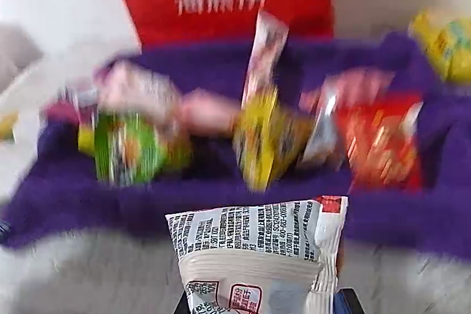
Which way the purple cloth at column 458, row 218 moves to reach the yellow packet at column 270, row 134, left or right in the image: left.
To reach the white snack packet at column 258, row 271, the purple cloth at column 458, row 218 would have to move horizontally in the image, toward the left.
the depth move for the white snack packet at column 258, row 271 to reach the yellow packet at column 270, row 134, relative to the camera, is farther
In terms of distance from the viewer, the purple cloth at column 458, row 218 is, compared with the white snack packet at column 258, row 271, farther.
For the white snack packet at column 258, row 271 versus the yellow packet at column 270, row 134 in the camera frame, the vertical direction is down.
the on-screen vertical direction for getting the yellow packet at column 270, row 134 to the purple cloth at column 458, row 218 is down
